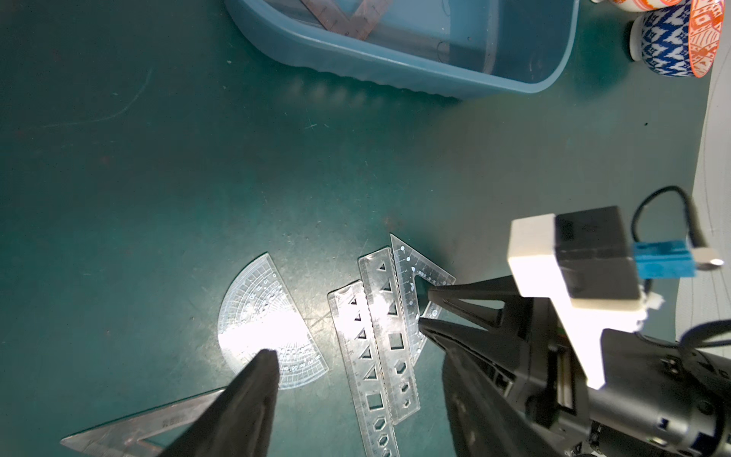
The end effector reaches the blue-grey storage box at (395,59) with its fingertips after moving one inch right, four inches up and four inches forward.
